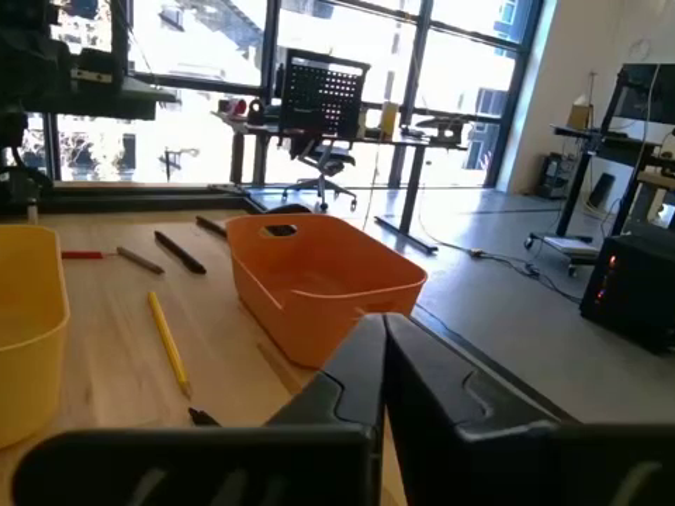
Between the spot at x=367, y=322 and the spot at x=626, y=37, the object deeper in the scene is the spot at x=626, y=37.
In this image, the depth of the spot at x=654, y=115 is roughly 10.0 ft.
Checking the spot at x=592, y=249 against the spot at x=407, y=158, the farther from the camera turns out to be the spot at x=407, y=158.
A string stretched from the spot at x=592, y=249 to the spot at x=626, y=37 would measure 9.3 ft.
